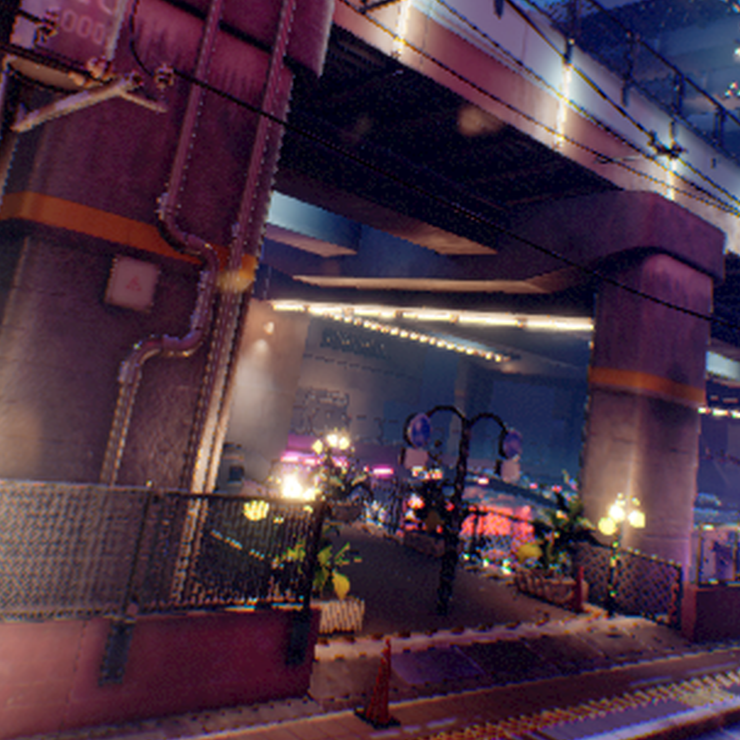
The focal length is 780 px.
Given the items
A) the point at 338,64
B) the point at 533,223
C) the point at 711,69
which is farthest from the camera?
the point at 711,69

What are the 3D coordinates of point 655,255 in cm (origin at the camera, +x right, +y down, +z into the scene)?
(666, -281, 1834)

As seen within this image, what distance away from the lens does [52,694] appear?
311 inches

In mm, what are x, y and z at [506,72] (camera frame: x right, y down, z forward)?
(2796, -6093, 15120)

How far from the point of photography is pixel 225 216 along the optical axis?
400 inches

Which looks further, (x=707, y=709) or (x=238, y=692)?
(x=707, y=709)

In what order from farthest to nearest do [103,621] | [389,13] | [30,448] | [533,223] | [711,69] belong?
[711,69] > [533,223] > [389,13] > [30,448] > [103,621]

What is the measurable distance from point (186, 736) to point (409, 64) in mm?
10428

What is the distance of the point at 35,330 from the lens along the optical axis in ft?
28.7

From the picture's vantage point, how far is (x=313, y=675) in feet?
34.1

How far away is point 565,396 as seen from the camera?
72443 millimetres

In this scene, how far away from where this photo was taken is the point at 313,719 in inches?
377

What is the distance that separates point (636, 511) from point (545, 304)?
20.4ft

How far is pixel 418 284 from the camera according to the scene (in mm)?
23658

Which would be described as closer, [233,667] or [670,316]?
[233,667]

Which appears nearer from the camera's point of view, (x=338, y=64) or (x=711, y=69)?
(x=338, y=64)

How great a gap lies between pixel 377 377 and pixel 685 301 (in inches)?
2091

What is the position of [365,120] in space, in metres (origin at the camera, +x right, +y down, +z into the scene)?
(-0.10, -5.60, 16.68)

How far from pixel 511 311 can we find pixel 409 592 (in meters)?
9.17

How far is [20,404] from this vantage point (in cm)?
875

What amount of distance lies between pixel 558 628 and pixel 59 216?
10.9 m

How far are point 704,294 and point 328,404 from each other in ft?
164

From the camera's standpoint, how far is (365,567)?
16.9 metres
